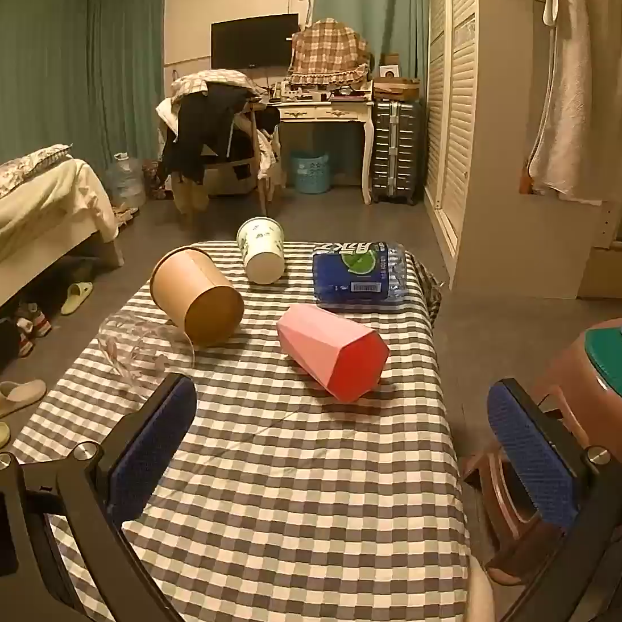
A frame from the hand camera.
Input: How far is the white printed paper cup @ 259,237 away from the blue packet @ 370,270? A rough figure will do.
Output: That's roughly 16 cm.
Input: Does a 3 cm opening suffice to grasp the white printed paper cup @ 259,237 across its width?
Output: No.
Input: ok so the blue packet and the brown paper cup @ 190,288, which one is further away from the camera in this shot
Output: The more distant is the blue packet.
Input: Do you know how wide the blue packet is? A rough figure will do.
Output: 7 cm, roughly.
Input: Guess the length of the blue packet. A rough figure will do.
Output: Probably 11 cm.
